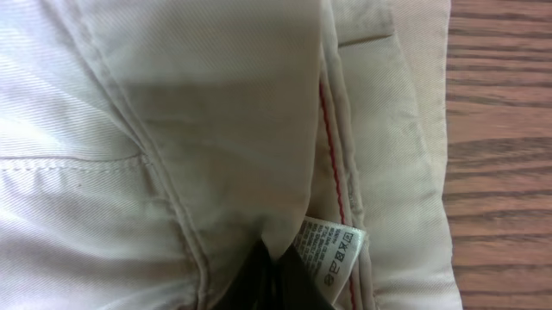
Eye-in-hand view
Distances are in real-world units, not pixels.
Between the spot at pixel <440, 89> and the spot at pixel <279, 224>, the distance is 7 cm.
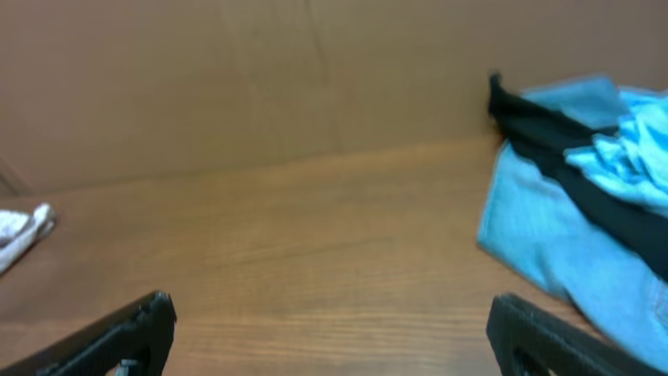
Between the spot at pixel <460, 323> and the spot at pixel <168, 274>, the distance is 38 cm.
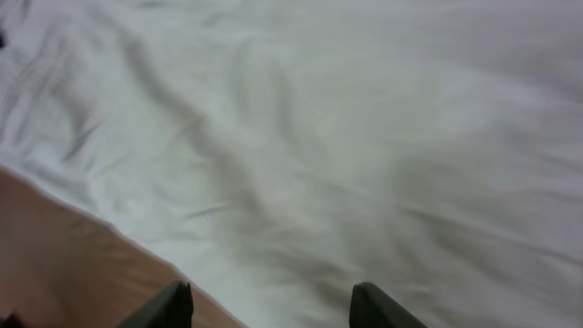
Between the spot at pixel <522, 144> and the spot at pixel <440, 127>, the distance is 4 cm.
